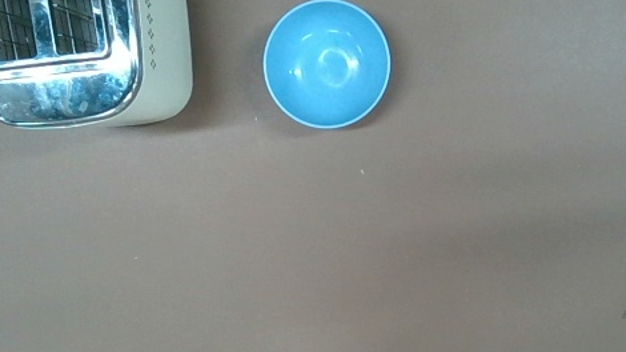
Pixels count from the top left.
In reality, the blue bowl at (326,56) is thirteen centimetres wide.
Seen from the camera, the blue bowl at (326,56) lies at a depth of fifty-eight centimetres.
